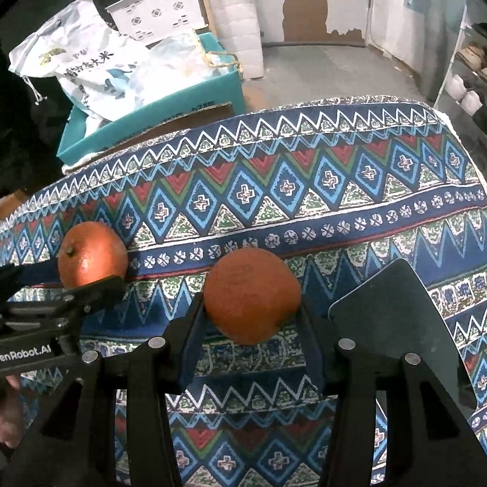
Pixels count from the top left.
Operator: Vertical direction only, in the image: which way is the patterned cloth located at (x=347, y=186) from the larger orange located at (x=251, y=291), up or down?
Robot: up
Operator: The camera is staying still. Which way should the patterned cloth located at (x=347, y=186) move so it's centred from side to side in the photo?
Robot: left
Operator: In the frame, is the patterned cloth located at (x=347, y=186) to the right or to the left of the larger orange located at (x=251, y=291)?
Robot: right
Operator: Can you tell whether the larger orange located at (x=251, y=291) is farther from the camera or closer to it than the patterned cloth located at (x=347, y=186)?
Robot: closer
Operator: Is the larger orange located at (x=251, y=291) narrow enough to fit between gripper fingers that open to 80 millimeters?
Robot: Yes.
